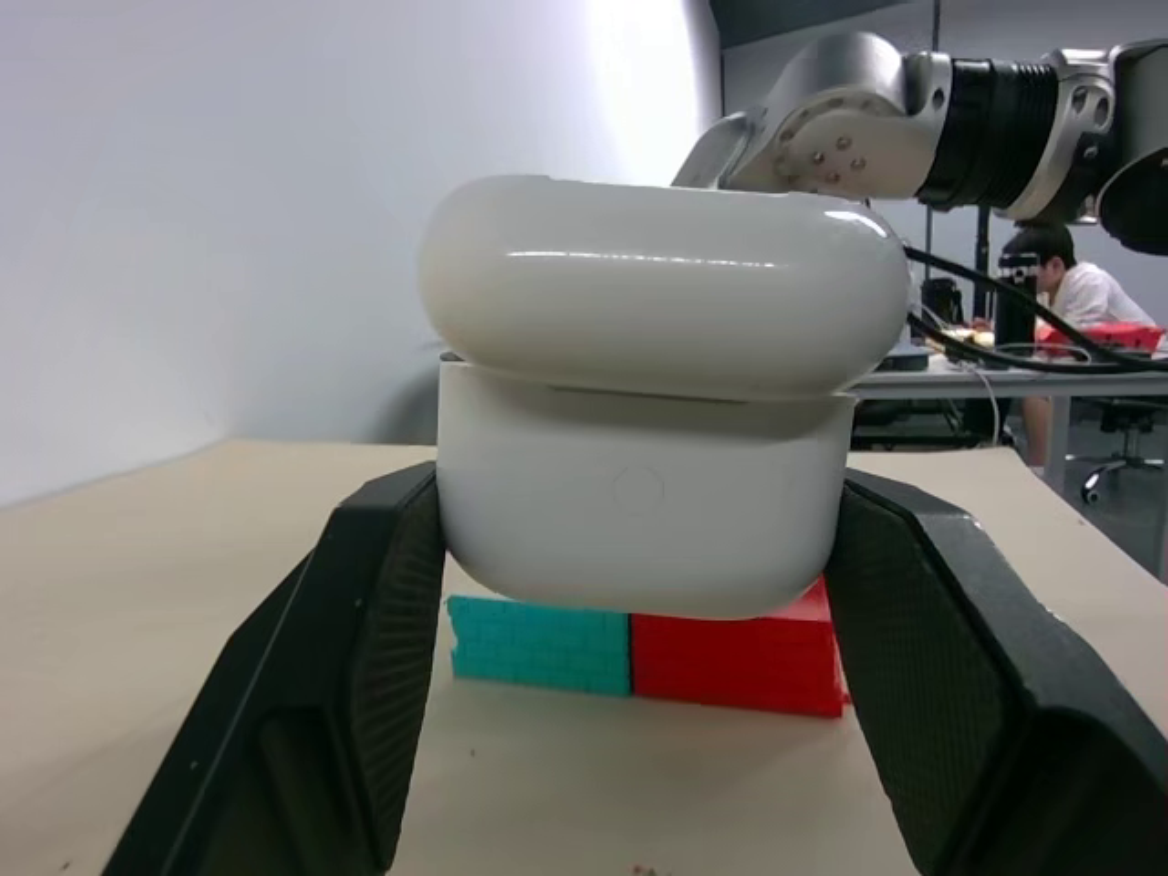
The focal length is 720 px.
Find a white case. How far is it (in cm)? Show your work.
Location: (643, 440)
Endpoints: (438, 479), (837, 513)
Apparent size = √((837 - 438)² + (513 - 479)²) = 400 px
Real size ≈ 4.9 cm
Depth = focal length × real size / apparent size = 720 × 4.9 / 400 = 8.8 cm
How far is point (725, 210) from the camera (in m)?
0.07
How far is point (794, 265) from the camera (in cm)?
7.0
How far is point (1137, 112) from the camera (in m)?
0.26
